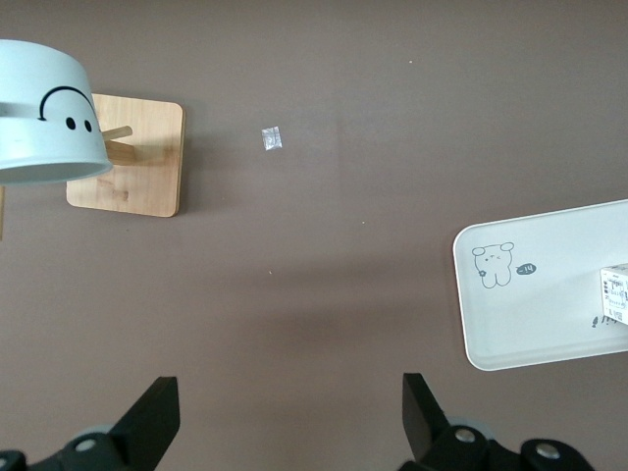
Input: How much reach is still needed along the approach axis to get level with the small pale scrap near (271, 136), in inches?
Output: Approx. 15.1 inches
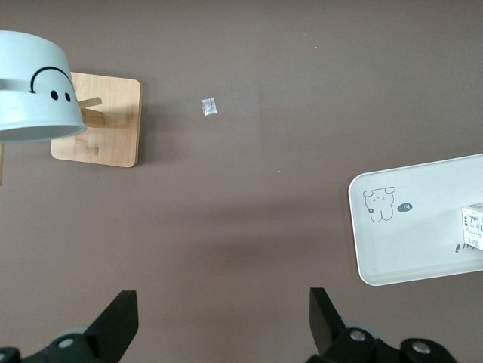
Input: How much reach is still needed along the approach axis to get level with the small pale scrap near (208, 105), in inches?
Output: Approx. 15.1 inches
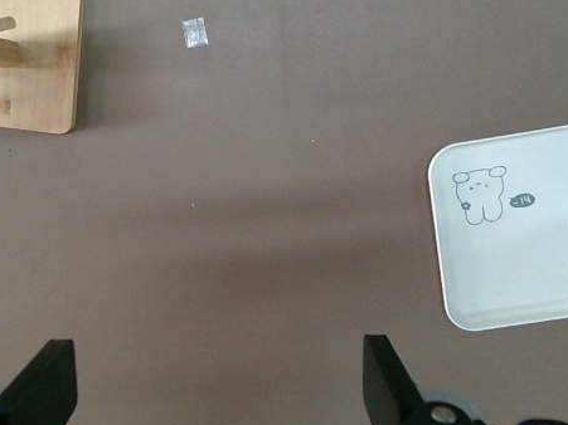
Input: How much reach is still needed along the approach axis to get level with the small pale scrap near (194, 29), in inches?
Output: Approx. 15.0 inches
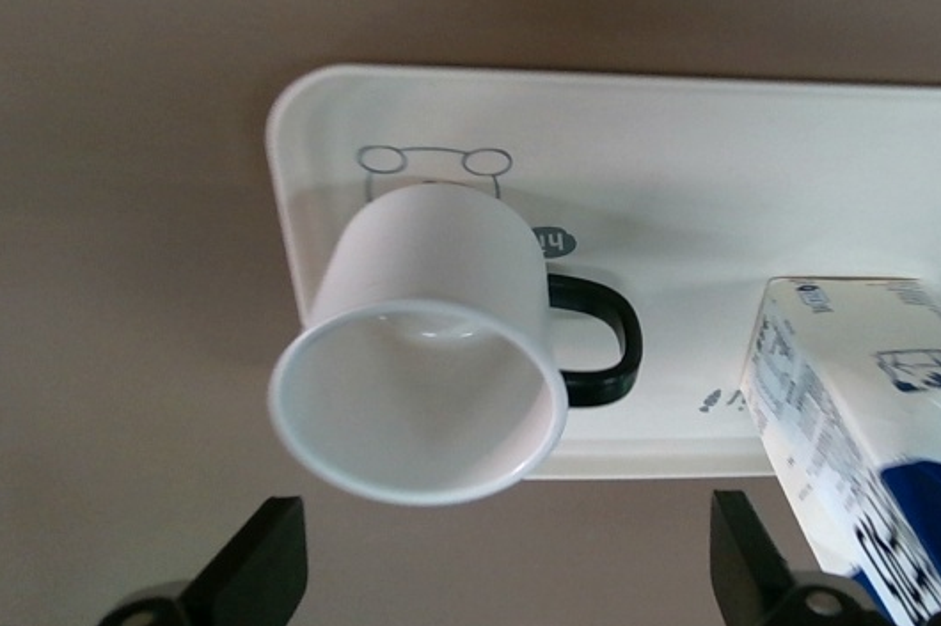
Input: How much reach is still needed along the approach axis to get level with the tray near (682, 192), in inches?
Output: Approx. 5.0 inches
